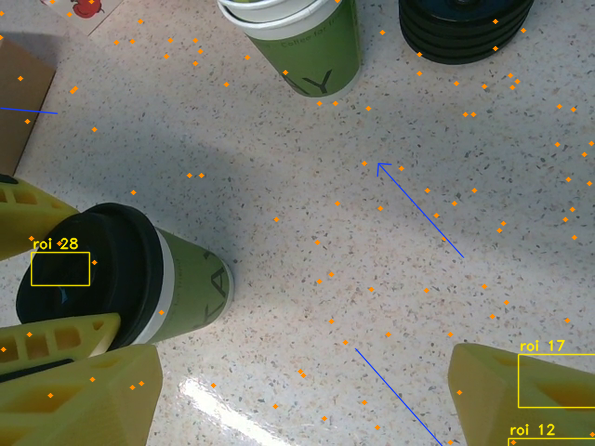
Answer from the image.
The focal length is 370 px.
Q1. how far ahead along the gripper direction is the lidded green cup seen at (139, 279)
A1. 8.8cm

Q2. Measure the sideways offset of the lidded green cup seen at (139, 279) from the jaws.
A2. 8.4cm left

